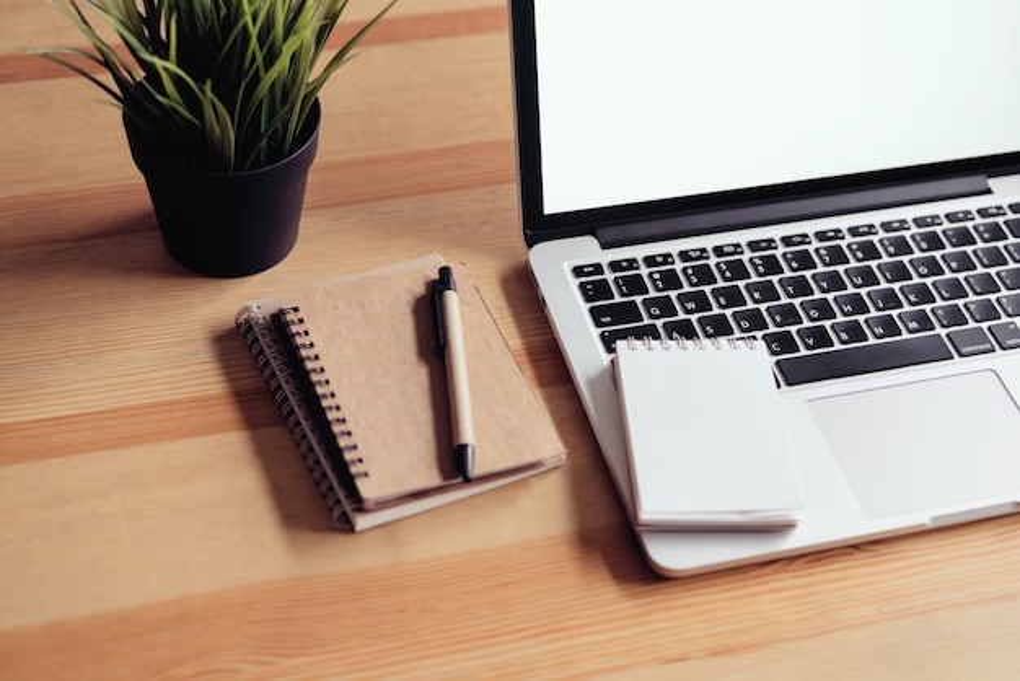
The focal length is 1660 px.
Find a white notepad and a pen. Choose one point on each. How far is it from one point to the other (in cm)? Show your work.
White notepad: pixel (706, 435), depth ≈ 88.2 cm
Pen: pixel (455, 369), depth ≈ 89.6 cm
Offset in the image plane ≈ 13.8 cm
Depth offset = 89.6 − 88.2 = 1.4 cm
Distance = √(offset in the image plane² + depth offset²) = √(13.8² + 1.4²) = 13.9 cm
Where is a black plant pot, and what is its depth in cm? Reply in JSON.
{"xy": [228, 209], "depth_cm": 92.5}
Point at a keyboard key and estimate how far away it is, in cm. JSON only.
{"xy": [862, 359], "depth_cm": 93.7}
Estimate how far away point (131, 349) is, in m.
0.940
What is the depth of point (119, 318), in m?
0.954
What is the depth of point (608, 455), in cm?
88.9
